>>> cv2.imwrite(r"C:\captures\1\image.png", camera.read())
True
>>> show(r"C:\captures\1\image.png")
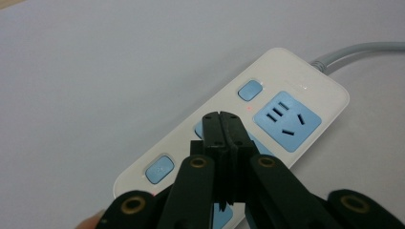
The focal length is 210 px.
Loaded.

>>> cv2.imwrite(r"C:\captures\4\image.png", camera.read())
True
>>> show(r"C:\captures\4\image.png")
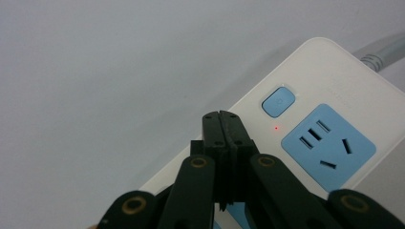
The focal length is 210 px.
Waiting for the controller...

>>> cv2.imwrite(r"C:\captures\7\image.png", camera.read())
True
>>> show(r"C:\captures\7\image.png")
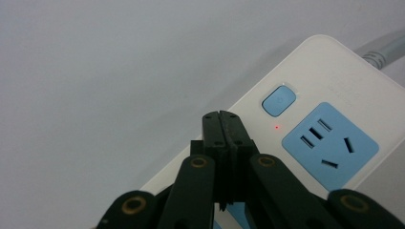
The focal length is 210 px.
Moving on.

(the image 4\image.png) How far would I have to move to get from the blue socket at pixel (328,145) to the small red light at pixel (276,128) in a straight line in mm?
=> ~27mm.
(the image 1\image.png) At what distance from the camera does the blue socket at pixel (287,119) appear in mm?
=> ~142mm.
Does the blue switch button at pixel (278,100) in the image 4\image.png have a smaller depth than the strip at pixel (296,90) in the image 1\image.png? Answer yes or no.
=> Yes.
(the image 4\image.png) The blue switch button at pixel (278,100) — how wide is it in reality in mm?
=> ~12mm.
